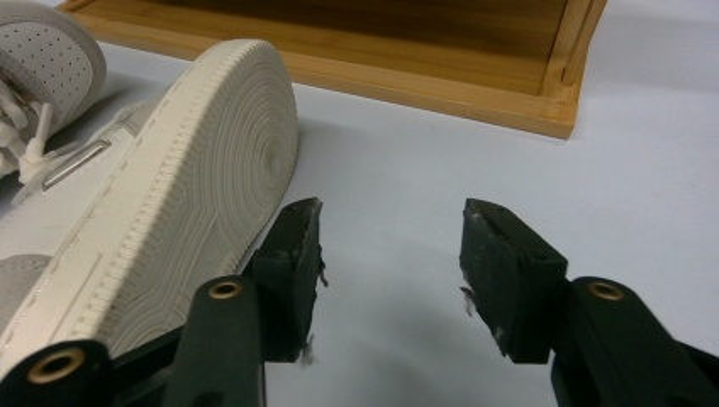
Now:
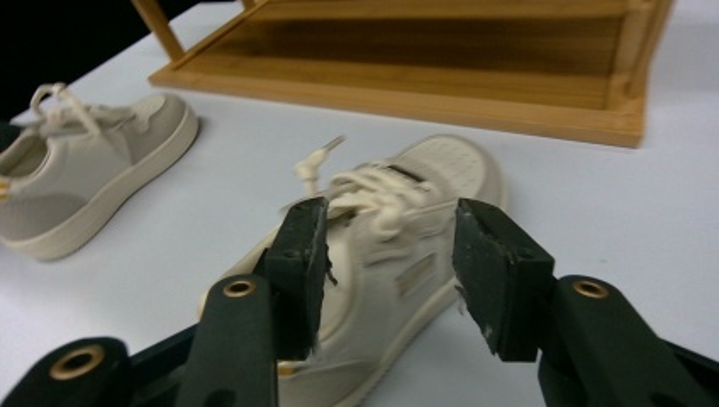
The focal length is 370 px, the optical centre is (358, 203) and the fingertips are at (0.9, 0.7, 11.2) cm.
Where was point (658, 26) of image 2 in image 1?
[598, 13]
